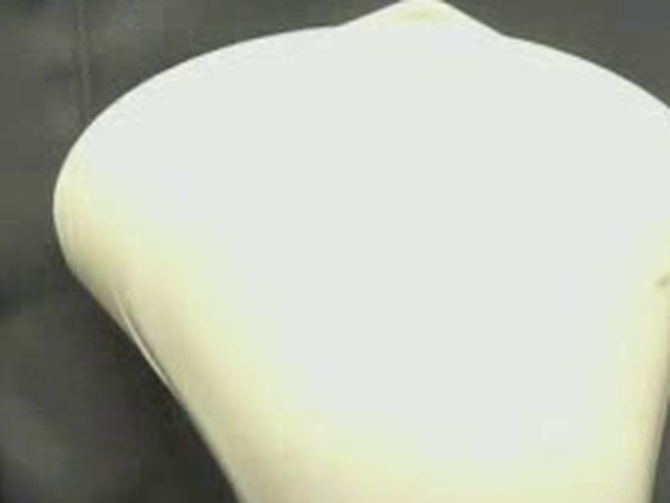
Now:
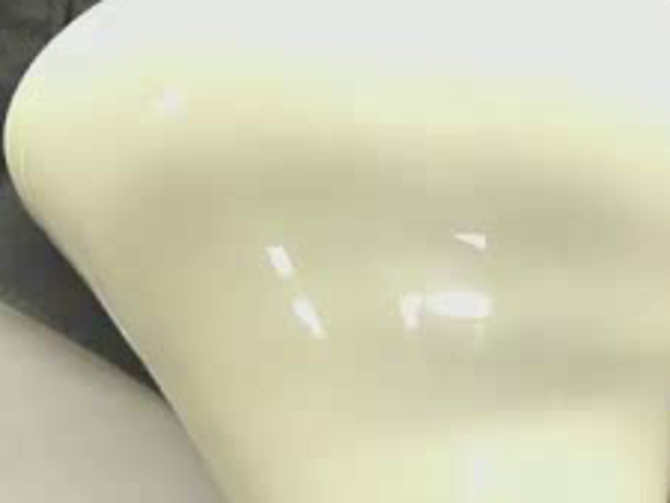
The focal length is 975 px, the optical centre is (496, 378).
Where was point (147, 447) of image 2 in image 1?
out of view
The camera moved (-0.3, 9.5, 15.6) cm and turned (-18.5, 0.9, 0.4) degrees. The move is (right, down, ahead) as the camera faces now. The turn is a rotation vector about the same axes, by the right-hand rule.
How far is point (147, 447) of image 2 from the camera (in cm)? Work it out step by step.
Match in image 1: out of view, so can't triangulate
Estimated depth: about 20.8 cm
